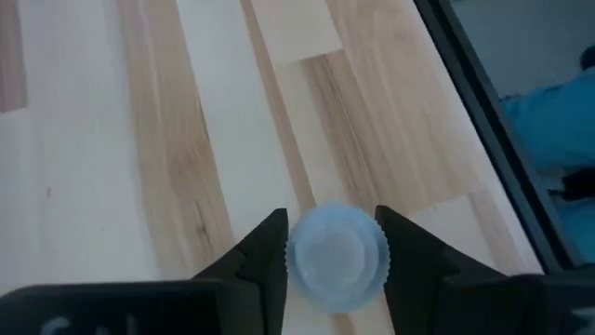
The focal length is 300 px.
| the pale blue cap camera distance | 8.6 cm |
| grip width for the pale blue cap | 3.1 cm |
